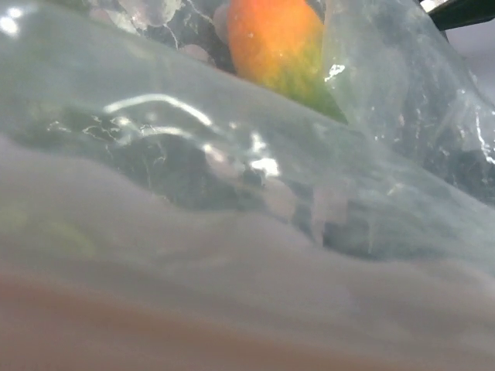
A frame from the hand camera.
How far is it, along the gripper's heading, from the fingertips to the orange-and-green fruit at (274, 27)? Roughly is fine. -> ~4 in.
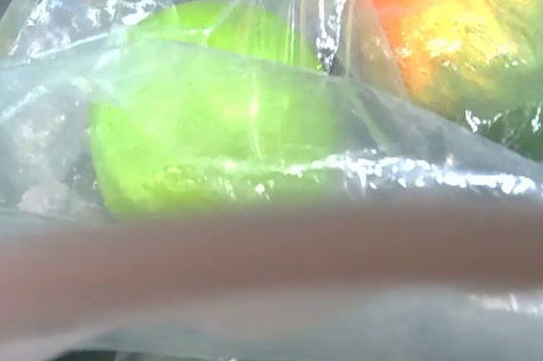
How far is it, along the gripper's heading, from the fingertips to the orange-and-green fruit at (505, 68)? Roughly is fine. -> ~3 in.
